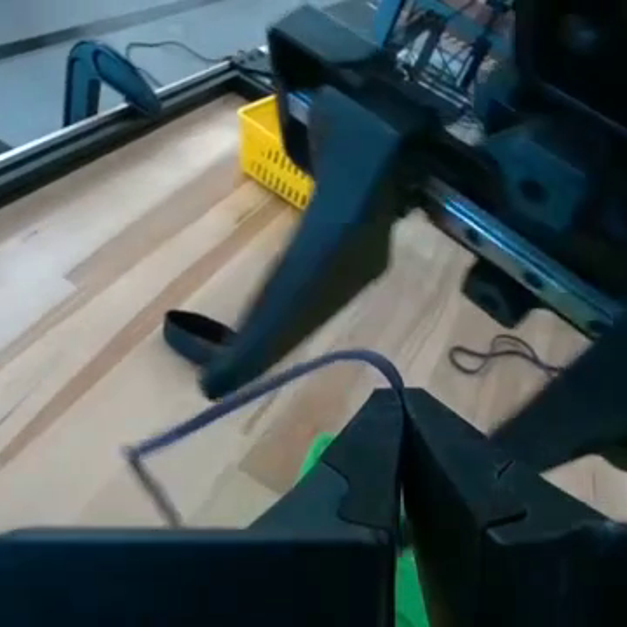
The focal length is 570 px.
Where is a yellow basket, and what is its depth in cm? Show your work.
Location: (269, 166)
Opposite edges: (246, 105), (289, 202)
Apparent size = sqrt((289 - 246)^2 + (202 - 105)^2) = 106 px
Real size: about 9.0 cm
Depth = focal length * real size / apparent size = 570 * 9.0 / 106 = 48.4 cm
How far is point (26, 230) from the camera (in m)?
0.381
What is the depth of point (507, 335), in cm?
50.2
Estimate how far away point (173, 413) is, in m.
0.332
